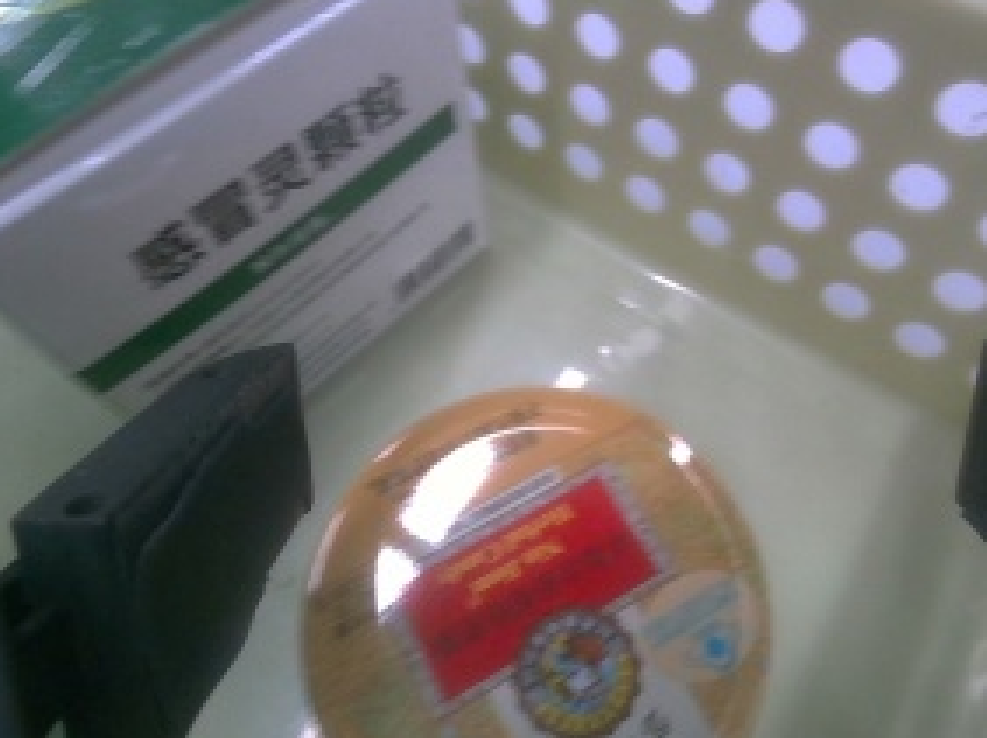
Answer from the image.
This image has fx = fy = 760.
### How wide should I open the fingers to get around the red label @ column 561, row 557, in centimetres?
1.5 cm

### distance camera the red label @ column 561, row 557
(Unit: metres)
0.115 m

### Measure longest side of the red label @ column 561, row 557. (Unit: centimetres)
3.6 cm

